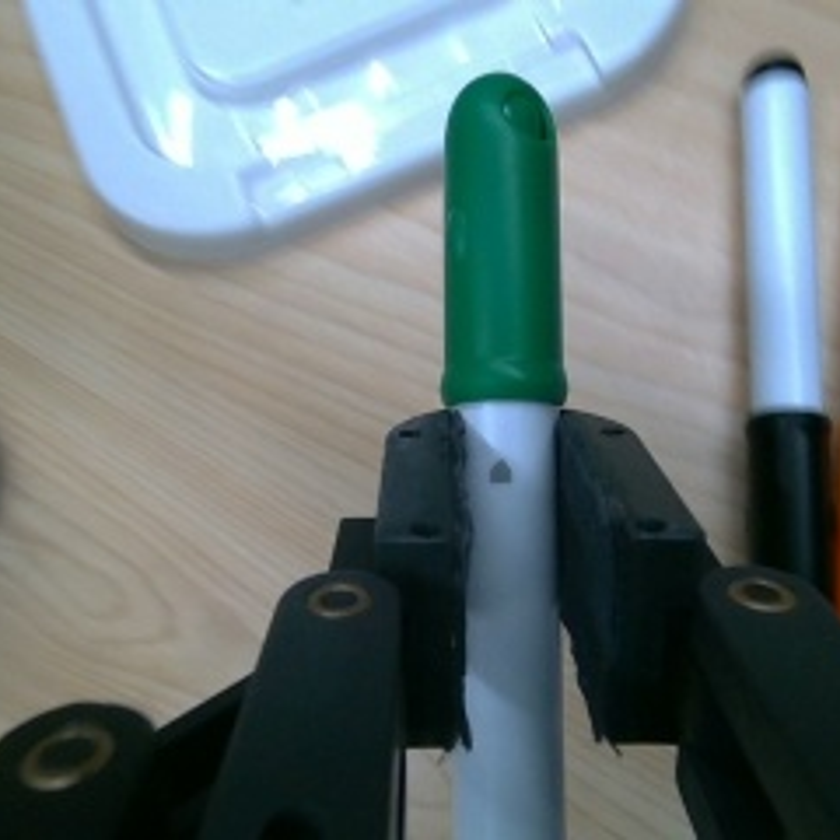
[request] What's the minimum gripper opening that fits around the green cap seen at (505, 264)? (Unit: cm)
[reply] 1.6
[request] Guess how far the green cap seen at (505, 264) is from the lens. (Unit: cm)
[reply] 10.4
